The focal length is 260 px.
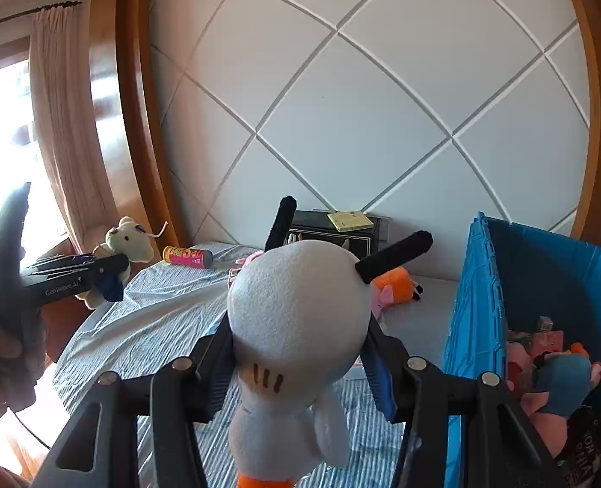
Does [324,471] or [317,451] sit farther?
[324,471]

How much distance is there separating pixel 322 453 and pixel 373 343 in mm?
56

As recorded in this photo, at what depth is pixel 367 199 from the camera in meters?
0.764

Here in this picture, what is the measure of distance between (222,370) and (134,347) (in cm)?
72.6

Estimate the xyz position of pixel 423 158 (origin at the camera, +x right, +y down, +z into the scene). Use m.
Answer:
(0.335, -0.233, 0.635)

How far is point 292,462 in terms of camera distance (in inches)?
3.34

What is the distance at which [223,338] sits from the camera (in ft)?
0.302

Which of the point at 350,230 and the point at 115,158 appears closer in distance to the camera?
the point at 350,230

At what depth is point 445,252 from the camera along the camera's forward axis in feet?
2.394

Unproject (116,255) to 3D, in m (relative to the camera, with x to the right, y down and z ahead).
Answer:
(-0.191, 0.012, 0.225)

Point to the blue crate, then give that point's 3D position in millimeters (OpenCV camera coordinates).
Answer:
[475,298], at (247, 77, 308)

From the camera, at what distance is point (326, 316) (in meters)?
0.087

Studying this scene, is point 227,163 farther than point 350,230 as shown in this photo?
Yes

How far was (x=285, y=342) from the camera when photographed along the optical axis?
85 mm

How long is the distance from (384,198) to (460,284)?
34.1 cm

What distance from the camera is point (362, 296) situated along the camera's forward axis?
0.097 m

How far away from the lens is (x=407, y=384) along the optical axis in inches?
2.80

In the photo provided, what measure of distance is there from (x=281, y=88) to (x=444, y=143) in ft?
1.625

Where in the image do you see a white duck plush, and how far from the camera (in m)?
(297,311), 0.088 m
